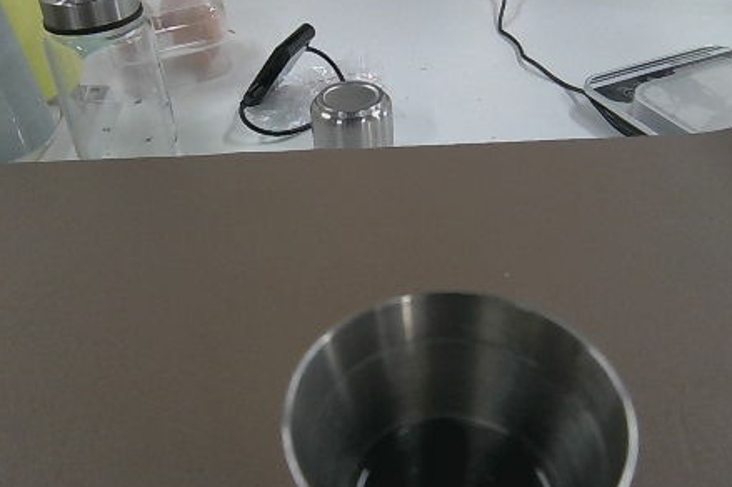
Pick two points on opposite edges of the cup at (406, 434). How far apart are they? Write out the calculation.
True span ≈ 4.7 cm
Opposite edges: (282, 434), (636, 434)
Apparent span = 636 - 282 = 354 px
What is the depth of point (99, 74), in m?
0.412
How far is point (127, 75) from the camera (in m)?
0.418
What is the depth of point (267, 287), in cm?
30.4
